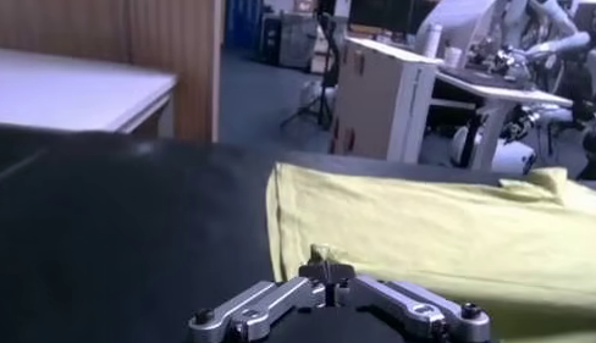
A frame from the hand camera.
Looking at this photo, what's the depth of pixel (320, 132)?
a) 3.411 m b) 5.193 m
a

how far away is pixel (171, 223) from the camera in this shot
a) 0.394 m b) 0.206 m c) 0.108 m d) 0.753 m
a

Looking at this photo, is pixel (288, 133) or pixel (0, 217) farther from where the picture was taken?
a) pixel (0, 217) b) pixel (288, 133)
b

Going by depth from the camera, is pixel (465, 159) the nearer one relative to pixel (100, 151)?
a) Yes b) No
b

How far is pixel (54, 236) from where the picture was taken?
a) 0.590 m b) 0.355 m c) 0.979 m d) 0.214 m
b

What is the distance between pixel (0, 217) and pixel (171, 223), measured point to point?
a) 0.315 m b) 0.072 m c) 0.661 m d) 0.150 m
d

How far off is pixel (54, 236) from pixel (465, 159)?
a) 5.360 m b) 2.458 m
b

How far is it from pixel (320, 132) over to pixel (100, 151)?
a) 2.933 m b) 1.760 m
a

